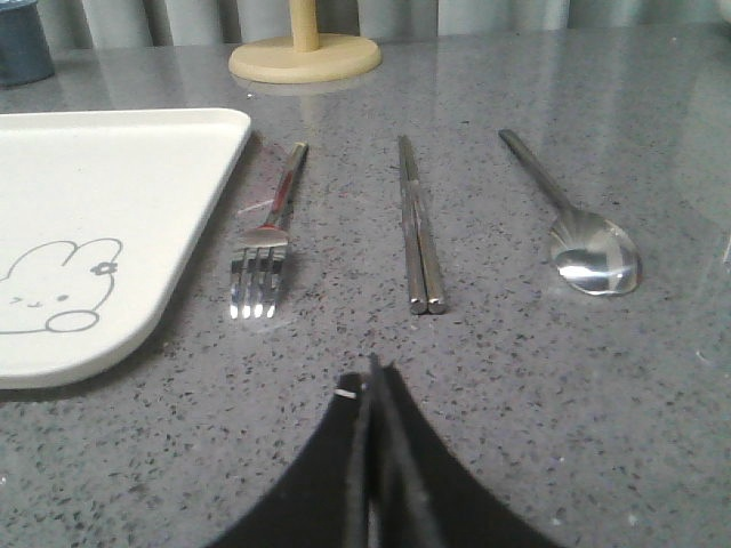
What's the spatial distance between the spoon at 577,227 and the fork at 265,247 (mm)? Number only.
140
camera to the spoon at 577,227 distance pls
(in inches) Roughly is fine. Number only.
10
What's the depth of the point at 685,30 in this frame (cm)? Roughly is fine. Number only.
61
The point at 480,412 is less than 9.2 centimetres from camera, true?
no
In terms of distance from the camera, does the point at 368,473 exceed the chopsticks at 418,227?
no
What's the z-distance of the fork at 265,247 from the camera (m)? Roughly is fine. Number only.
0.25
